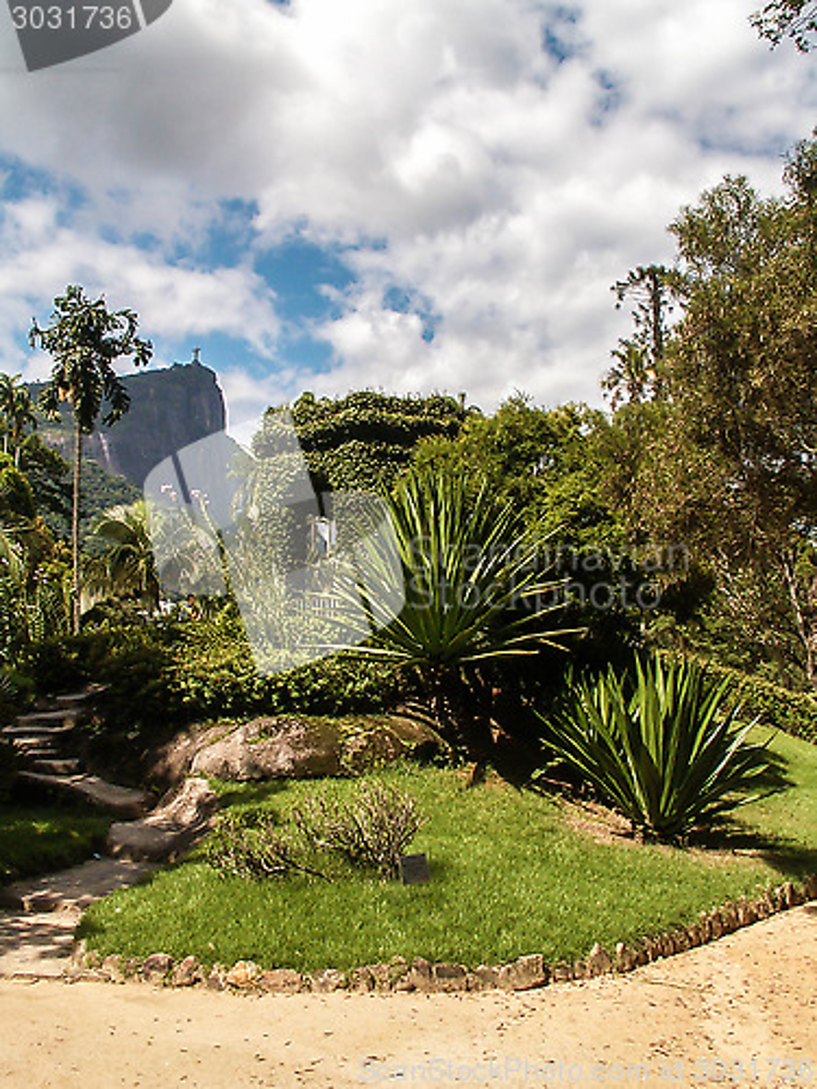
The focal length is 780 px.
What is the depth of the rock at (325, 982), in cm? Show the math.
Endpoints: (309, 985), (346, 977)
Physical size ~ 21.4 cm
Size in pixels = sqrt((346 - 309)**2 + (985 - 977)**2) = 38 px
Depth = focal length * physical size / size in pixels = 780 * 21.4 / 38 = 439.3 cm
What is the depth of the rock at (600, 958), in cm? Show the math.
Endpoints: (598, 943), (598, 976)
Physical size ~ 19.9 cm
Size in pixels = 976 - 943 = 33 px
Depth = focal length * physical size / size in pixels = 780 * 19.9 / 33 = 470.4 cm
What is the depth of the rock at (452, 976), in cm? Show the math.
Endpoints: (433, 978), (466, 978)
Physical size ~ 19.5 cm
Size in pixels = 466 - 433 = 33 px
Depth = focal length * physical size / size in pixels = 780 * 19.5 / 33 = 460.9 cm
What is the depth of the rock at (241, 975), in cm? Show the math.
Endpoints: (225, 976), (261, 976)
Physical size ~ 20.6 cm
Size in pixels = 261 - 225 = 36 px
Depth = focal length * physical size / size in pixels = 780 * 20.6 / 36 = 446.3 cm
